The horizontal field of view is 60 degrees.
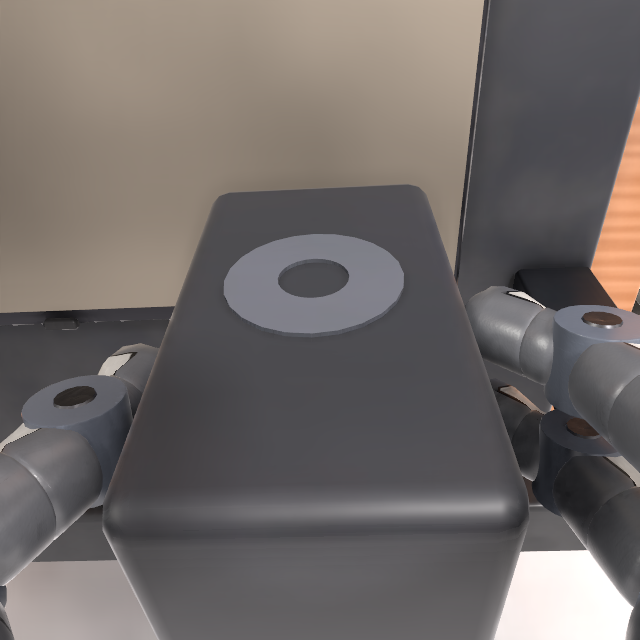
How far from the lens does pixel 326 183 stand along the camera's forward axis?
208 millimetres

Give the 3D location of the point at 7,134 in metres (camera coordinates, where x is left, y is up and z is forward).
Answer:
(0.111, 0.066, 0.198)

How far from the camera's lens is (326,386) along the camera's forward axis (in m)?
0.097

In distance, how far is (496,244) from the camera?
26.4 cm

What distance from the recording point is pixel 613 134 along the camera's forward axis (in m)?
0.232

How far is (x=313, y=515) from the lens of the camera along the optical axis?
79mm

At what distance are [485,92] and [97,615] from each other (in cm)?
38.9

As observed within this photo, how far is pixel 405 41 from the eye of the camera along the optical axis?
17.9 centimetres

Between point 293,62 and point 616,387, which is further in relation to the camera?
point 293,62

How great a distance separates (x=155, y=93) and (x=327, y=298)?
117 mm

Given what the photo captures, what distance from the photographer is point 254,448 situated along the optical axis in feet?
0.286

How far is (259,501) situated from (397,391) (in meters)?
0.030

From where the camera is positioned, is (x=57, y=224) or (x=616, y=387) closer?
(x=616, y=387)

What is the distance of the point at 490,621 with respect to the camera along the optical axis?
95 millimetres

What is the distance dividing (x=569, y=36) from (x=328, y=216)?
0.135 metres

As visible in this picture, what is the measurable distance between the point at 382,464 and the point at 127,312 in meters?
0.191

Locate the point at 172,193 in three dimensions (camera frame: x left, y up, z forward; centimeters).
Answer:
(5.6, 4.8, 21.1)

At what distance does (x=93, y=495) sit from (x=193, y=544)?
27 mm

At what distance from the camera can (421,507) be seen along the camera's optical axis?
7.9 centimetres

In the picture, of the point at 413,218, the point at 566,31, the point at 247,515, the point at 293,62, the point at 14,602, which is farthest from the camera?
the point at 14,602

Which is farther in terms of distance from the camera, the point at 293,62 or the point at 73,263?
the point at 73,263

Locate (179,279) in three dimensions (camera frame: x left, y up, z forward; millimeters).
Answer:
(59, 17, 234)

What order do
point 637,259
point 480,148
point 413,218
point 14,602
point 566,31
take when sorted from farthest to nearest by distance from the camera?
1. point 14,602
2. point 637,259
3. point 480,148
4. point 566,31
5. point 413,218
